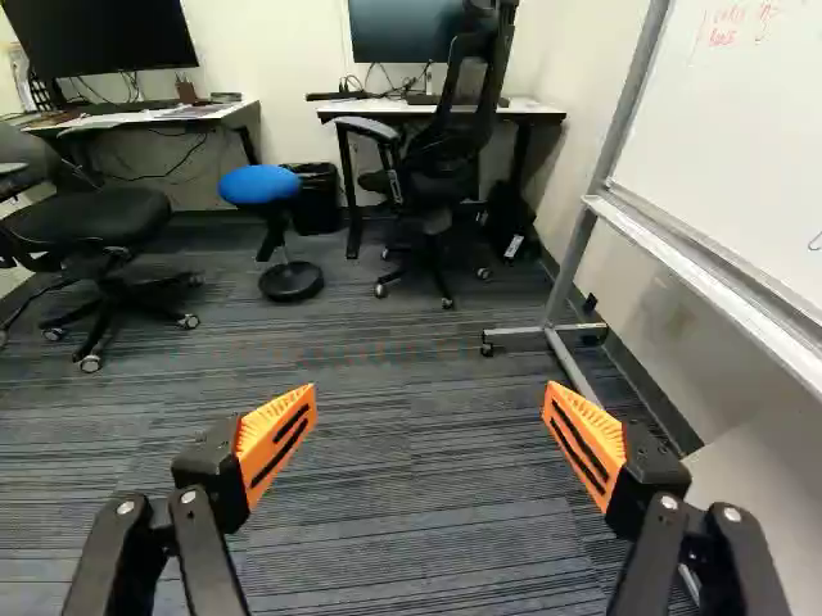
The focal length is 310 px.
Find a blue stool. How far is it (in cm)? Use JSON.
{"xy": [261, 189], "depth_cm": 120.2}
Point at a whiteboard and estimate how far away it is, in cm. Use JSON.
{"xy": [721, 154], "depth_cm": 56.8}
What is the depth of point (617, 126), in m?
0.80
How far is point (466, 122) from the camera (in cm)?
116.2
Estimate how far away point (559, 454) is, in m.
1.00
